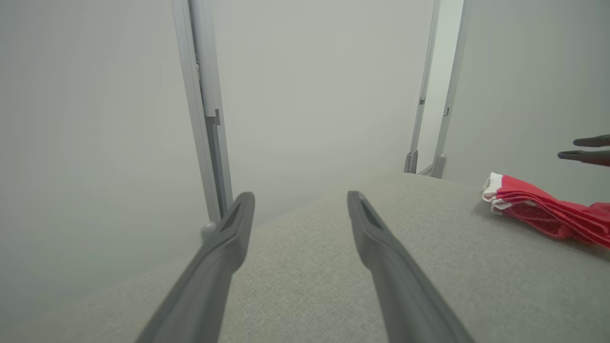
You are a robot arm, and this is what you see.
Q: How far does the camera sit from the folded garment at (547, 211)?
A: 278 mm
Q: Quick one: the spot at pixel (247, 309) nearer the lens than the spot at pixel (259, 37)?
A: yes
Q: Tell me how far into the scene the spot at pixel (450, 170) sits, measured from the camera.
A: 1079 mm
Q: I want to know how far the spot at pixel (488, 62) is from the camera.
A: 862 mm
